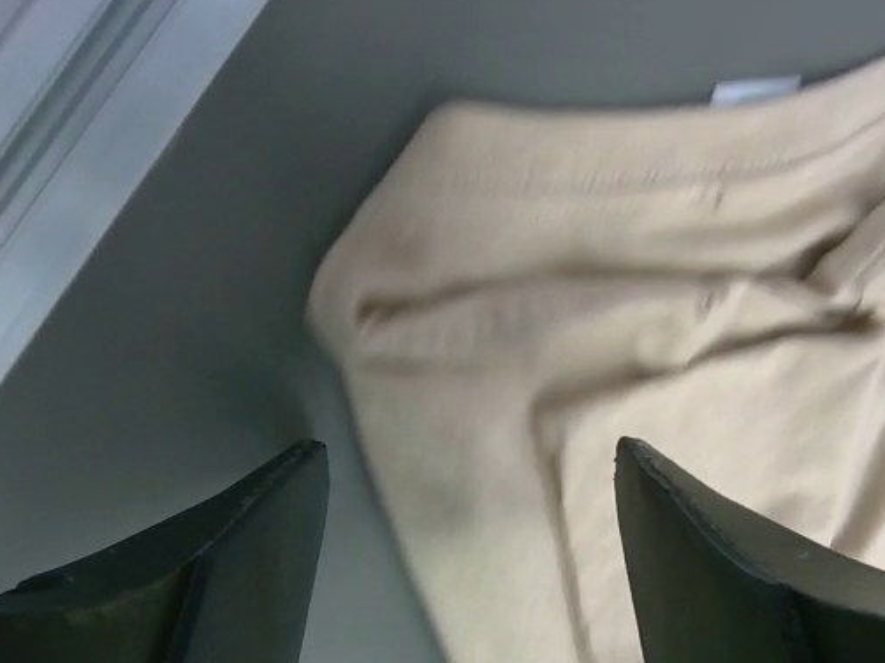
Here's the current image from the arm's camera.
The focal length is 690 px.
Give me the fingertip distance to the small white tag at 731,94. Use cm. Reply in plain English.
Answer: approx 11.4 cm
Euclidean distance, fingertips → the beige cloth at 759,289? Use cm. Reply in plain English.
Answer: Approximately 10.1 cm.
